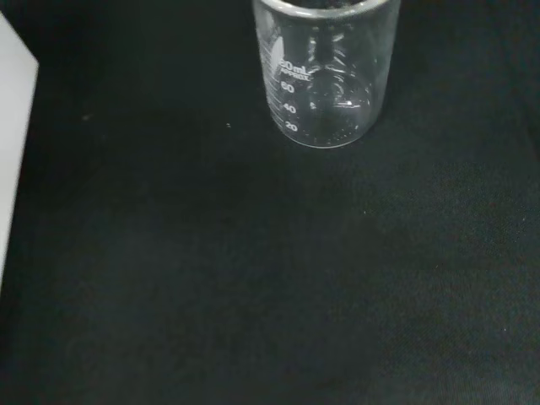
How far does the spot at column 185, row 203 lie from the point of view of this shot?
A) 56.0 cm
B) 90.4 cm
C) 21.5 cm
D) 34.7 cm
C
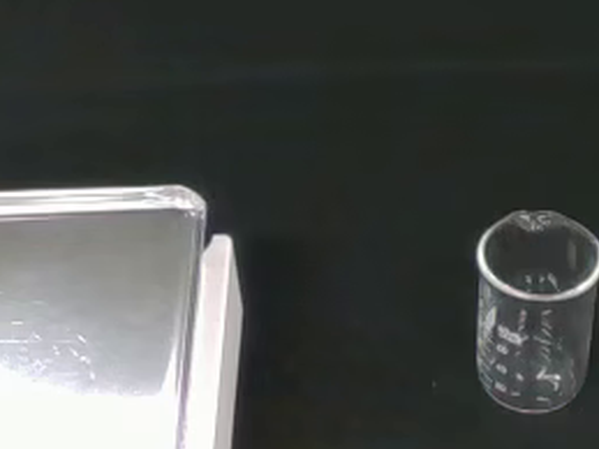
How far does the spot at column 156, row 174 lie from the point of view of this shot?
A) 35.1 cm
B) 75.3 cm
B
